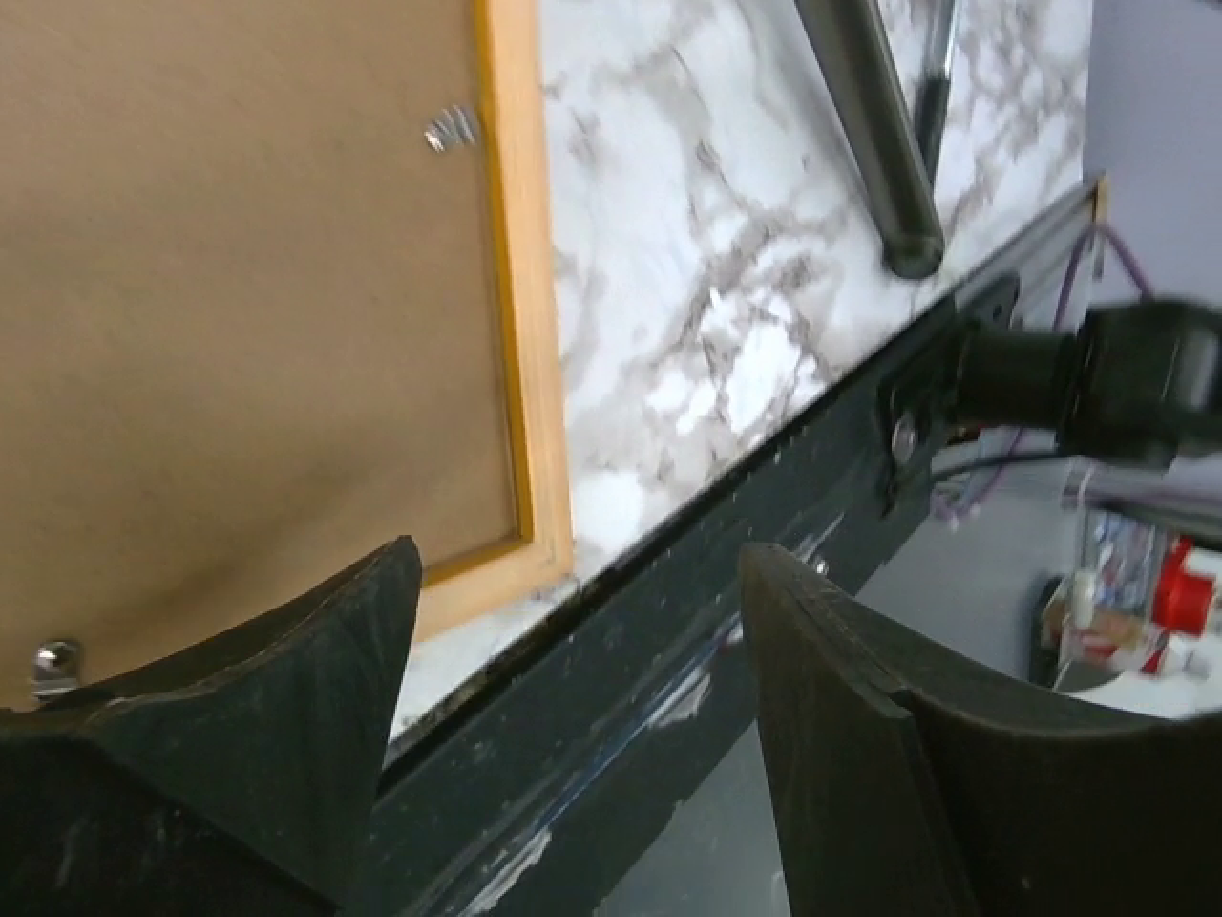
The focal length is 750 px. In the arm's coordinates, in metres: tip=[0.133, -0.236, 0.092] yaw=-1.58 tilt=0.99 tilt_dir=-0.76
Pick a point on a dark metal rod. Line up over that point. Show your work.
Dark metal rod: pixel (846, 33)
Spot straight below the gripper: (400, 500)
Gap right in the image ~ 0.180 m
Gap up in the image ~ 0.148 m
Image right, in the arm's axes = (cos(yaw), sin(yaw)) = (cos(-1.58), sin(-1.58)) = (-0.009, -1.000)
Image up, in the arm's axes = (-sin(yaw), cos(yaw)) = (1.000, -0.009)
Move = gap right * image right + gap up * image up = 0.180 * (-0.009, -1.000) + 0.148 * (1.000, -0.009) = (0.146, -0.181) m
Target = tip + move = (0.133, -0.236) + (0.146, -0.181) = (0.279, -0.417) m
Length of the move = sqrt(0.146**2 + (-0.181)**2) = 0.233 m
Lined up before the move (within 0.02 m)? 0.233 >= 0.02, so no
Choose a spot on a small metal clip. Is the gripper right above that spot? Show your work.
Small metal clip: pixel (455, 128)
Spot straight below the gripper: (400, 500)
Gap right in the image ~ 0.020 m
Gap up in the image ~ 0.094 m
Image right, in the arm's axes = (cos(yaw), sin(yaw)) = (cos(-1.58), sin(-1.58)) = (-0.009, -1.000)
Image up, in the arm's axes = (-sin(yaw), cos(yaw)) = (1.000, -0.009)
Move = gap right * image right + gap up * image up = 0.020 * (-0.009, -1.000) + 0.094 * (1.000, -0.009) = (0.094, -0.021) m
Target = tip + move = (0.133, -0.236) + (0.094, -0.021) = (0.227, -0.257) m
Length of the move = sqrt(0.094**2 + (-0.021)**2) = 0.096 m
Lined up (within 0.02 m)? 0.096 >= 0.02, so no
